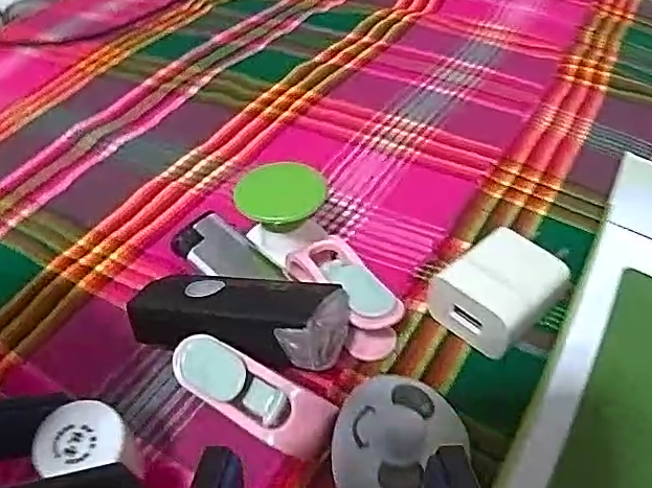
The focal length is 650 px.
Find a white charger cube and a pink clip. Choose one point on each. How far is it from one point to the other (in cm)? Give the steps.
White charger cube: at (497, 291), depth ≈ 20.4 cm
Pink clip: at (251, 393), depth ≈ 17.9 cm
Gap across the image ≈ 8.2 cm
Depth gap = 20.4 − 17.9 = 2.5 cm
Total distance = √(gap across the image² + depth gap²) = √(8.2² + 2.5²) = 8.6 cm
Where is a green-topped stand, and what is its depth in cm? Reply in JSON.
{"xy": [277, 202], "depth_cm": 22.1}
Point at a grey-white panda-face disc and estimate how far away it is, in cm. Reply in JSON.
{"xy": [398, 452], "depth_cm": 16.4}
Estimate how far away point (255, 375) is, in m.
0.18
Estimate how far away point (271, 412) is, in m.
0.18
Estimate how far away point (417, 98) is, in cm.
32.3
